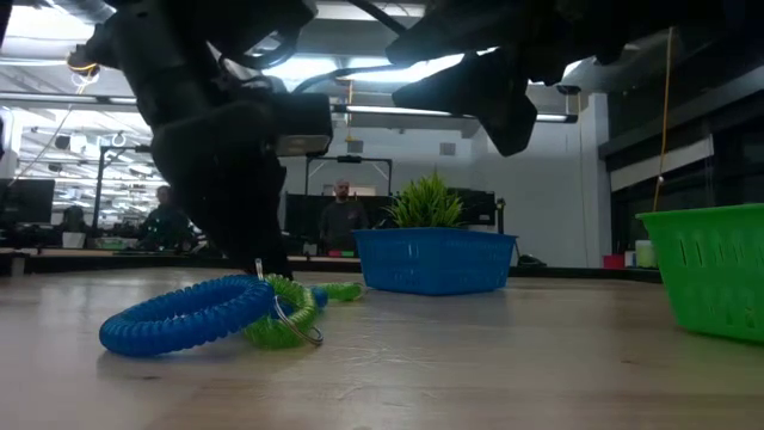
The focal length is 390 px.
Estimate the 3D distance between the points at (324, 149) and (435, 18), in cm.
12.5
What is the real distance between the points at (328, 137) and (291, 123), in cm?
2.6
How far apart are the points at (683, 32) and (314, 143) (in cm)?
26.6
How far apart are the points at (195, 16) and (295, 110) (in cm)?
7.6
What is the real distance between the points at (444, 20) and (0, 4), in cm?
44.1
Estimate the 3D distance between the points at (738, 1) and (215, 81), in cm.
32.5
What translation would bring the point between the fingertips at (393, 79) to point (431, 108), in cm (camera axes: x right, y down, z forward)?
2.6, 1.4, 1.6
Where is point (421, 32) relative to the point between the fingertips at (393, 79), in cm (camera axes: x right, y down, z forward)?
1.6, -1.8, -2.3
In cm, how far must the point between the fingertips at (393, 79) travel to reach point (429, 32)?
3.6
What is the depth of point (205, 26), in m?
0.230
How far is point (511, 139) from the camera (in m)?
0.290
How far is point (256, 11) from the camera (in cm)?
22.9
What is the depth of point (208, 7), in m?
0.224
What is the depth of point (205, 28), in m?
0.240
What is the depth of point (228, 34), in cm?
23.6
